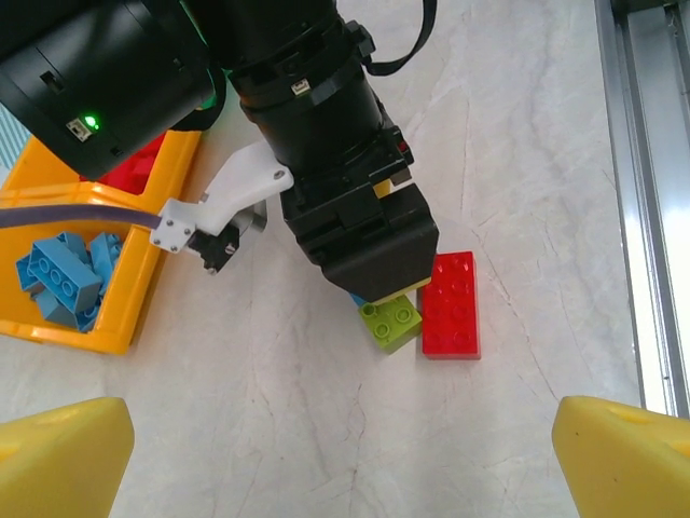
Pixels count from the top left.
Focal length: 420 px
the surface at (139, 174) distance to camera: 40.7 cm.
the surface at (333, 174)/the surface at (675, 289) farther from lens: The surface at (675, 289).
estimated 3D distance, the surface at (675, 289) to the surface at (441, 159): 16.8 cm.
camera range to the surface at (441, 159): 32.0 cm.
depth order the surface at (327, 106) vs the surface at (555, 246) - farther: The surface at (555, 246).
